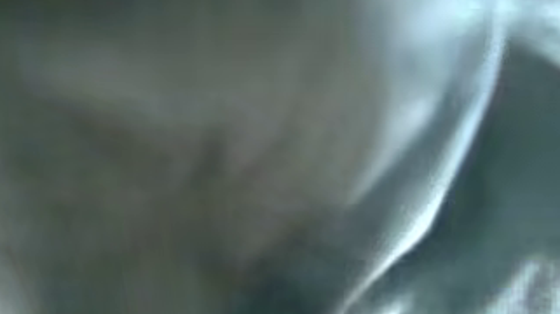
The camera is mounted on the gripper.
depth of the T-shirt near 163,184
10.8 centimeters
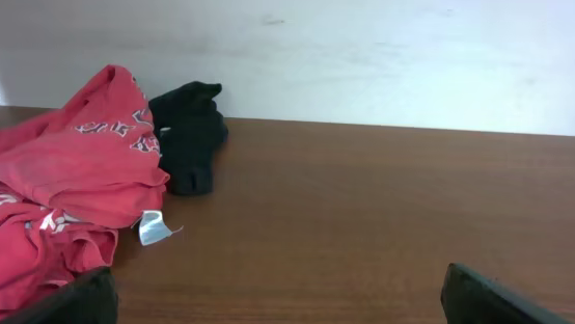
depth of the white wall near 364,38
55.4 centimeters
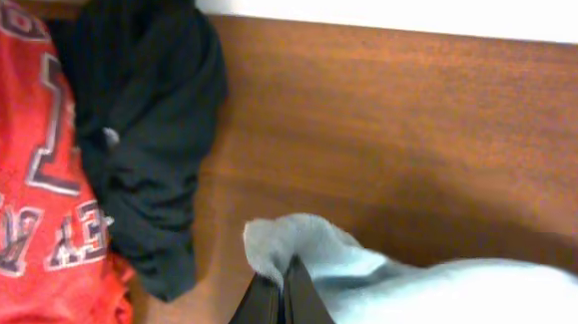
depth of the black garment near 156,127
25.4 centimeters
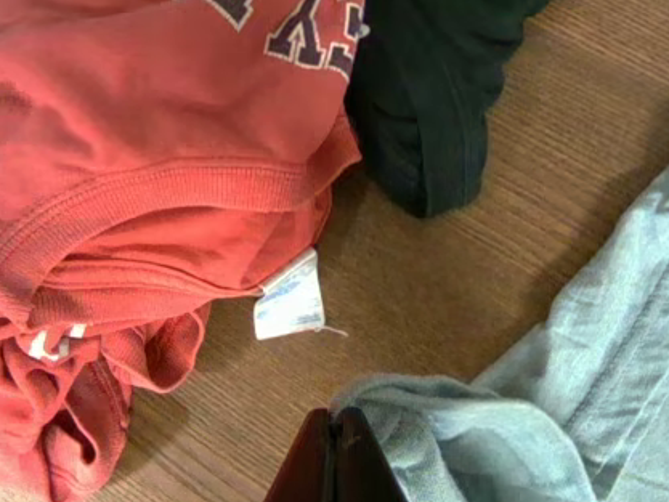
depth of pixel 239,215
20.5 centimeters
